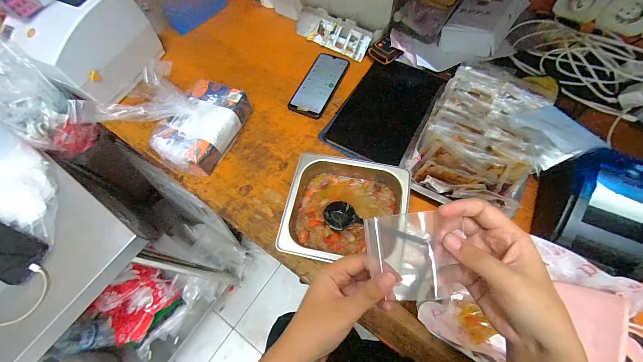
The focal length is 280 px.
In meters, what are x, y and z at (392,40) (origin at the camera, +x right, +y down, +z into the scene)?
(0.154, -0.305, 0.603)

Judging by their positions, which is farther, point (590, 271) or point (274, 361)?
point (590, 271)

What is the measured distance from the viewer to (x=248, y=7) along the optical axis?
793mm

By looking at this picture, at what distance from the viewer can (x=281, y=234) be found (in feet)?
1.280

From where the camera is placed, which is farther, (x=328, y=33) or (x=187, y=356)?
(x=187, y=356)

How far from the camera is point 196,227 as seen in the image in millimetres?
1196

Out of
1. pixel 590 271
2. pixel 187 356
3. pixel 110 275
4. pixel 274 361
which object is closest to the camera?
pixel 274 361

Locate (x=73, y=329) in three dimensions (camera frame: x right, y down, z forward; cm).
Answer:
(-76.3, 45.7, 85.3)

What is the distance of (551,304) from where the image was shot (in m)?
0.206

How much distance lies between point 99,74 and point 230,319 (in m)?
1.091

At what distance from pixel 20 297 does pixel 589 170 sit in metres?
0.930

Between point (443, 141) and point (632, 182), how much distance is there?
25.7cm

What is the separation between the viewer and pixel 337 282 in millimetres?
259

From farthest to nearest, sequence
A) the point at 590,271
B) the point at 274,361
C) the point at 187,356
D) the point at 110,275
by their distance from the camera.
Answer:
the point at 187,356 → the point at 110,275 → the point at 590,271 → the point at 274,361

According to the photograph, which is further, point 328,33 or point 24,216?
point 328,33

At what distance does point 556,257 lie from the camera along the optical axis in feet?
1.317

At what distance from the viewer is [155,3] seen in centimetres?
74.8

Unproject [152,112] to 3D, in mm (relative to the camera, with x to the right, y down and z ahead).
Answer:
(-290, -118, 477)

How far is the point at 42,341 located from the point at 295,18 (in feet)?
2.777

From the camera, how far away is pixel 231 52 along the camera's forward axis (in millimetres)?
715

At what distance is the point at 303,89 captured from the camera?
24.39 inches

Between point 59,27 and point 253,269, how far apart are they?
1.044m

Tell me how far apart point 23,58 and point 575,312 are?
99.9 centimetres
